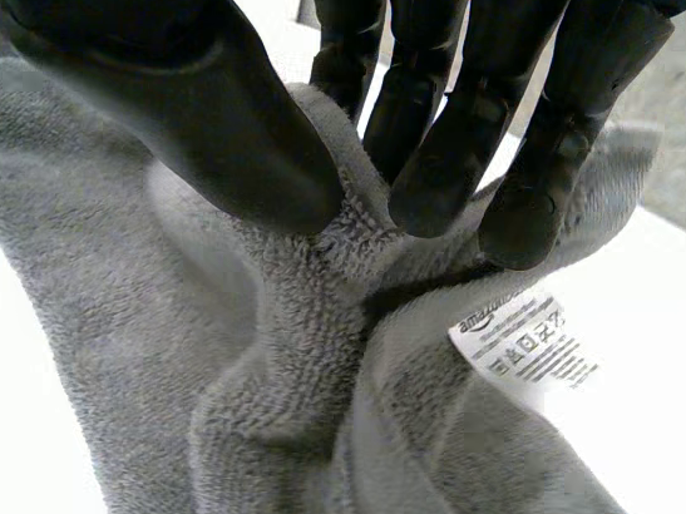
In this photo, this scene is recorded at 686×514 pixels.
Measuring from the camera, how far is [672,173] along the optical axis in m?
0.589

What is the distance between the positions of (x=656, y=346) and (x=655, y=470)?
0.409 ft

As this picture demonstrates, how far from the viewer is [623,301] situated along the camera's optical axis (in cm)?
41.6

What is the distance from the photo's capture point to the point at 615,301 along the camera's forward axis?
411 mm

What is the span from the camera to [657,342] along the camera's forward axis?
0.380 m

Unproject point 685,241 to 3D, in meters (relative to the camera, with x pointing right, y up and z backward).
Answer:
(0.396, 0.018, -0.555)

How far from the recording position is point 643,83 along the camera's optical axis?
591 mm

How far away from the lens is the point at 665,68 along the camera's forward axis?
0.571 metres

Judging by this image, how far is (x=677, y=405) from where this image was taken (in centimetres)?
32.7

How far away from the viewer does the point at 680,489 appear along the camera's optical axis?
27.6 centimetres

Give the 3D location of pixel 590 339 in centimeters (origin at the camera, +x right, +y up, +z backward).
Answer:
(18.4, -6.1, -36.0)

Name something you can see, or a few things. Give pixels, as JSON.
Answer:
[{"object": "white label", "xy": [524, 340]}]

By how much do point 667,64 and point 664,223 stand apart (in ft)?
0.614
